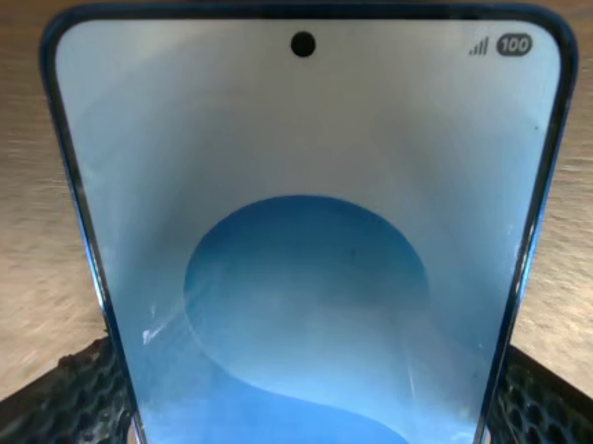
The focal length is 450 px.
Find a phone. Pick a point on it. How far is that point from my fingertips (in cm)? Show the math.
Where the fingertips would meet: pixel (314, 366), depth ≈ 9.5 cm
Phone: pixel (309, 144), depth ≈ 6.5 cm
Ahead = object depth - fingertip depth = 6.5 - 9.5 = -3.0 cm
Right of the fingertips ≈ 0.0 cm
Down from the fingertips ≈ -4.3 cm
Straight-line distance = √(ahead² + right² + down²) = √((-3.0)² + 0.0² + (-4.3)²) = 5.2 cm
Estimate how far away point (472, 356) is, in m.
0.083
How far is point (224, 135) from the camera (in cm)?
6.5
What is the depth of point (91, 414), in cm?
7.7
